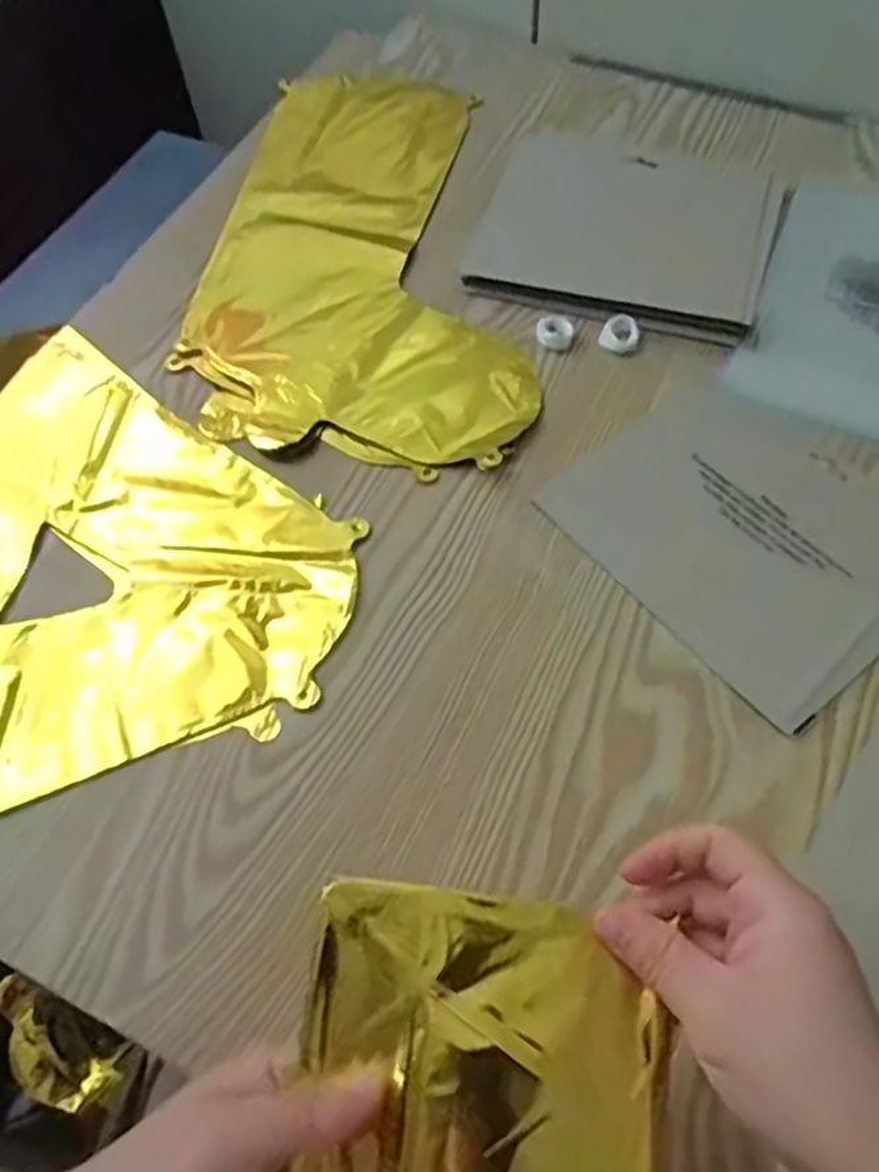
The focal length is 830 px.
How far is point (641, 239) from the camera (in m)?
0.590
